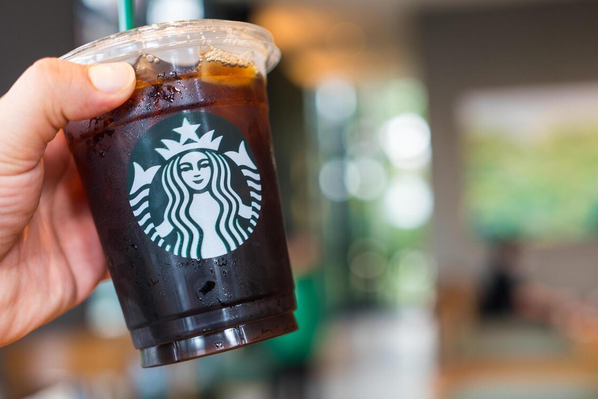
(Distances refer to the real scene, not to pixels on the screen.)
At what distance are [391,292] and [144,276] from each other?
13.1 m

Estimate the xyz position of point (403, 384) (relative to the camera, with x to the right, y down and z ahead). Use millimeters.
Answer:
(1023, 1814, 7223)

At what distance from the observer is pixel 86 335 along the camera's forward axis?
382 cm

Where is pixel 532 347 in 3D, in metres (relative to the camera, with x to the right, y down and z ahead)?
(1.14, 0.72, 3.56)

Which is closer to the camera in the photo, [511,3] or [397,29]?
[511,3]

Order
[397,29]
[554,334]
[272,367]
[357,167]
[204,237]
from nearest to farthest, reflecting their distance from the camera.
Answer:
1. [204,237]
2. [554,334]
3. [272,367]
4. [397,29]
5. [357,167]

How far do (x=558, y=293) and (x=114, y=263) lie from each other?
21.3 feet

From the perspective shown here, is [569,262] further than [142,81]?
Yes

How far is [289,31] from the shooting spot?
7549 millimetres

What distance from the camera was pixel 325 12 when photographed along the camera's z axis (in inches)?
294

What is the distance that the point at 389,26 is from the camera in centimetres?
827

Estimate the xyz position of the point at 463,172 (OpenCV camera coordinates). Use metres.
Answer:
(1.56, -0.26, 6.97)

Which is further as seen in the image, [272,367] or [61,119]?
[272,367]

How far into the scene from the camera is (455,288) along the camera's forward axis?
6160 mm

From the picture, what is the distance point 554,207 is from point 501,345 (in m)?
3.44

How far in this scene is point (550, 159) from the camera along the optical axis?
22.4 ft

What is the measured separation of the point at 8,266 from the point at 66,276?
75 millimetres

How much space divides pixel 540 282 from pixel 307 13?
3441 mm

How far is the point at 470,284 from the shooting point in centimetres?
679

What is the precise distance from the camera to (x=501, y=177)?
6874 mm

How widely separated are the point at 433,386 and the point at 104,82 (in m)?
2.40

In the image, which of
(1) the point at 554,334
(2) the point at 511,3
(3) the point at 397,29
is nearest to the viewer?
(1) the point at 554,334

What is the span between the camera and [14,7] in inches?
111
